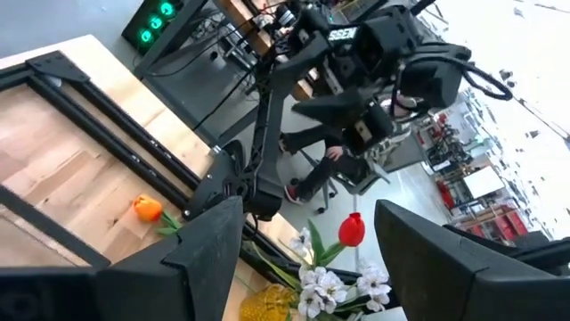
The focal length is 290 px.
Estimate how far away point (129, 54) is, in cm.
178.8
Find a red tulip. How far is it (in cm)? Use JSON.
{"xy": [351, 231], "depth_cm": 34.9}
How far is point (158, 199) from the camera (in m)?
0.502
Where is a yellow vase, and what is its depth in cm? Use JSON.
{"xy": [265, 306], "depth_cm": 49.4}
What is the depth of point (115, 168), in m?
0.468
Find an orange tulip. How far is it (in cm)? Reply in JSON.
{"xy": [147, 206], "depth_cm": 44.9}
